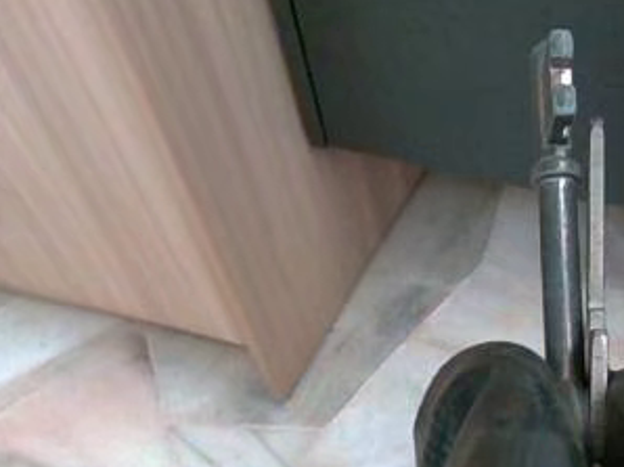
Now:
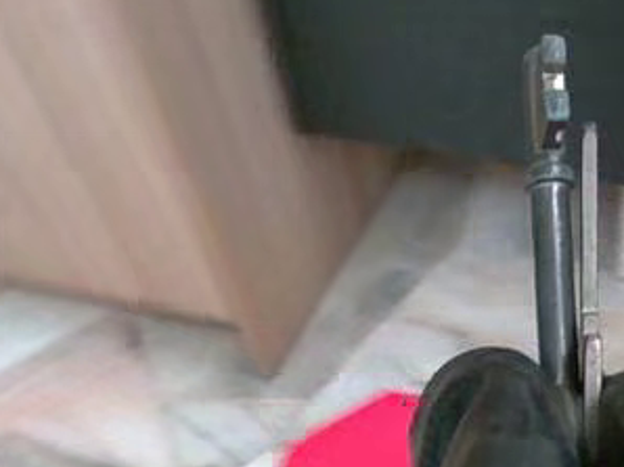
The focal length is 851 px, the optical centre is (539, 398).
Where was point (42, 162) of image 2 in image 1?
[42, 177]
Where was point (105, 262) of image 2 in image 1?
[109, 280]
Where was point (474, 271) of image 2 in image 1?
[499, 290]
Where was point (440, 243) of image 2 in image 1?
[464, 258]
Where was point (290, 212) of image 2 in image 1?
[305, 230]
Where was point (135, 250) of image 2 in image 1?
[140, 270]
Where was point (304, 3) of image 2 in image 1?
[323, 11]
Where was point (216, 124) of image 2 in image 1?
[226, 142]
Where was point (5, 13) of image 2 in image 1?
out of view
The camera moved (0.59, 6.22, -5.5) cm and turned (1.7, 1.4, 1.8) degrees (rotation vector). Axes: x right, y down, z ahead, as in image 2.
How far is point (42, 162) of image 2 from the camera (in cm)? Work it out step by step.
Match in image 1: (42, 177)
Lens distortion: small
With the camera's turn undone = (42, 177) rotated by (-1.7, -1.4, -1.8) degrees = (11, 217)
Parallax in y = 217 - 162 = 55 px
Pixels from centre = 217 - 398 = -181 px
Depth = (focal length · move down - pixels from centre · move ahead) / parallax = (851 · 6.22 - (-181) · (-5.5)) / 55 = (5293.22 - 995.5) / 55 = 4297.72 / 55 = 78.1 cm
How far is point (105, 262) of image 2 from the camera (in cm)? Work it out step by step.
Match in image 1: (109, 280)
Lens distortion: small
With the camera's turn undone = (109, 280) rotated by (-1.7, -1.4, -1.8) degrees = (81, 318)
Parallax in y = 318 - 262 = 56 px
Pixels from centre = 318 - 398 = -80 px
Depth = (focal length · move down - pixels from centre · move ahead) / parallax = (851 · 6.22 - (-80) · (-5.5)) / 56 = (5293.22 - 440) / 56 = 4853.22 / 56 = 86.7 cm
